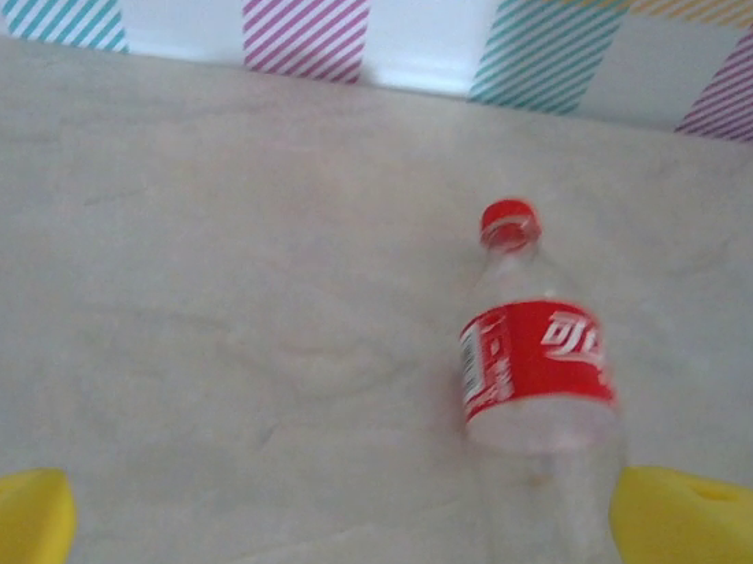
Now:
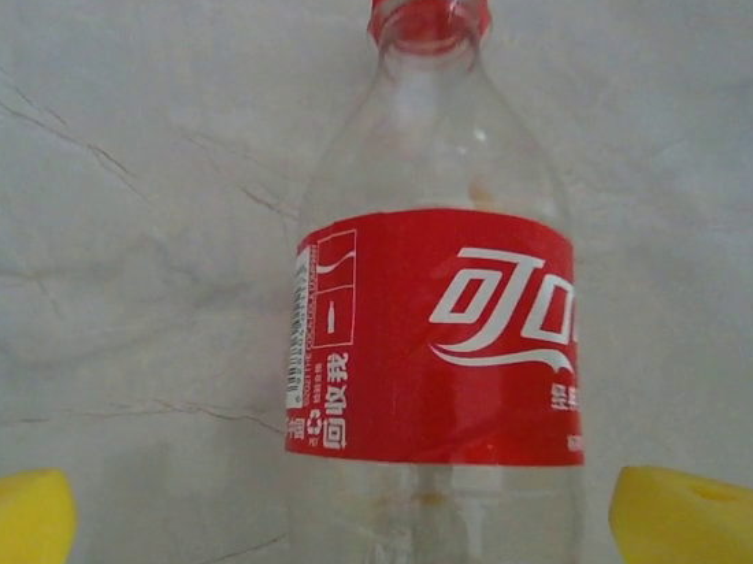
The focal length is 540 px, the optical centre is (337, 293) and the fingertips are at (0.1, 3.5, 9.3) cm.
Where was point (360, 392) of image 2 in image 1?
[517, 370]
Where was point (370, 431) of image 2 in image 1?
[523, 386]
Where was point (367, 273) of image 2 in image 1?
[511, 325]
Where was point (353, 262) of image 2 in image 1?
[503, 322]
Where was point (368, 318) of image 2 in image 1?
[515, 342]
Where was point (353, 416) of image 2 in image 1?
[516, 380]
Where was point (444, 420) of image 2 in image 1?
[555, 381]
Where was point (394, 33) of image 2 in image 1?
[495, 240]
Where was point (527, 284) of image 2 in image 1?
[583, 330]
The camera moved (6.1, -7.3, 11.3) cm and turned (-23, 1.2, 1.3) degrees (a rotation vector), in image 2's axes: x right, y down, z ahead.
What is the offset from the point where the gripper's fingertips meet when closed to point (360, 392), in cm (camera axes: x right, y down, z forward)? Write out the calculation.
Same point in image 1: (517, 370)
Lens distortion: small
Without the rotation = (517, 370) rotated by (23, -1.2, -1.3) degrees = (508, 146)
Parallax in y = 146 - 392 = -246 px
Pixels from centre = 146 - 293 = -147 px
Depth = (focal length * move down - pixels from centre * move ahead) / parallax = (540 * (-7.3) - (-147) * 11.3) / (-246) = (-3942 - (-1661.1)) / (-246) = -2280.9 / (-246) = 9.3 cm
Right of the camera = (x - centre x) * depth / focal length = (360 - 337) * 9.3 / 540 = 0.4 cm
Down from the camera = (y - centre y) * depth / focal length = (392 - 293) * 9.3 / 540 = 1.7 cm
Offset = (right, down, depth) - fingertips = (0.4, 1.7, 9.3) - (0.1, 3.5, 9.3) = (0.3, -1.8, 0.0) cm
Between the fingers? maybe
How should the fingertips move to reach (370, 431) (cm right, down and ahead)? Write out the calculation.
Same point in image 1: (523, 386)
Lens distortion: small
Without the rotation = (523, 386) rotated by (23, -1.2, -1.3) degrees = (512, 162)
Parallax in y = 162 - 431 = -269 px
Pixels from centre = 162 - 293 = -131 px
Depth = (focal length * move down - pixels from centre * move ahead) / parallax = (540 * (-7.3) - (-131) * 11.3) / (-269) = (-3942 - (-1480.3)) / (-269) = -2461.7 / (-269) = 9.2 cm
Right of the camera = (x - centre x) * depth / focal length = (370 - 337) * 9.2 / 540 = 0.6 cm
Down from the camera = (y - centre y) * depth / focal length = (431 - 293) * 9.2 / 540 = 2.4 cm
Offset = (right, down, depth) - fingertips = (0.6, 2.4, 9.2) - (0.1, 3.5, 9.3) = (0.5, -1.1, -0.1) cm
Between the fingers? maybe
